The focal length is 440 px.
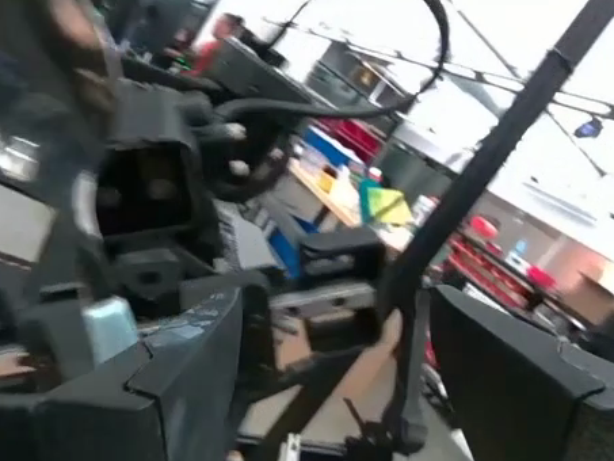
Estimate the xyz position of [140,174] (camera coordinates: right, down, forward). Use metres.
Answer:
(-0.060, -0.020, 0.156)

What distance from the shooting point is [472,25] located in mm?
4173

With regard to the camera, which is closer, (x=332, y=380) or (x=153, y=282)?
(x=153, y=282)

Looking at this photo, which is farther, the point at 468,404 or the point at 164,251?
the point at 164,251

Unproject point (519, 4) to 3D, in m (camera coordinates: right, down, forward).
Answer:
(1.892, -2.013, 3.952)

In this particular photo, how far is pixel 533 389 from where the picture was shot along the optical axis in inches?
2.66

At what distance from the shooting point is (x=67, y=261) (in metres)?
0.44

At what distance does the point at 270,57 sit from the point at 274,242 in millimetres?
2684

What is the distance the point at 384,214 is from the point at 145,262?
2.26 m

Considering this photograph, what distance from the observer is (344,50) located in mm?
4814

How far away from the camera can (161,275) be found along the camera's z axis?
16.4 centimetres

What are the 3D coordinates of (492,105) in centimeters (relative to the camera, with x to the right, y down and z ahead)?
(177.5, -120.3, 425.9)

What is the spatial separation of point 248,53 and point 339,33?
4972mm

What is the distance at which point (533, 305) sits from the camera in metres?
3.14

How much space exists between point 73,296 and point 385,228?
2.28m

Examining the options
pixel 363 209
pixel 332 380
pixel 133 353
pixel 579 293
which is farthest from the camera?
pixel 579 293

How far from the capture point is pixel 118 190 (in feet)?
0.52

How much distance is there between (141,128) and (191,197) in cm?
3.1

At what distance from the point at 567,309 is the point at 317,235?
325.7 centimetres

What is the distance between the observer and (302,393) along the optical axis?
0.62m

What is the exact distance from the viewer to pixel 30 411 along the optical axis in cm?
3.4

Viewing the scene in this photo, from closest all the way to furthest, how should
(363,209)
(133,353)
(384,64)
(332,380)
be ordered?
1. (133,353)
2. (332,380)
3. (363,209)
4. (384,64)

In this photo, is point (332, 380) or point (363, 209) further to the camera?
point (363, 209)
